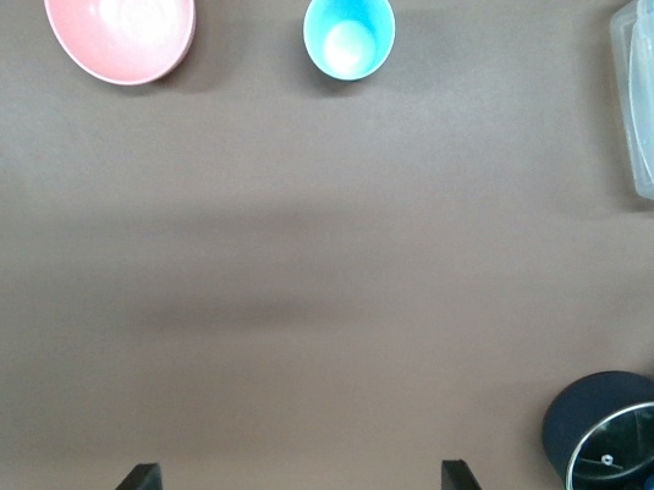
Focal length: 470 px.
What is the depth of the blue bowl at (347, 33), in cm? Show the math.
Real size ≈ 8.2 cm
Edge pixels: (304, 40), (393, 40)
Size in the image = 393 - 304 = 89 px
Depth = focal length * real size / size in the image = 470 * 8.2 / 89 = 43.3 cm
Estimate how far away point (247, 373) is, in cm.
58.3
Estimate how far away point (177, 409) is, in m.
0.603
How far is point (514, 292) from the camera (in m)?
0.537
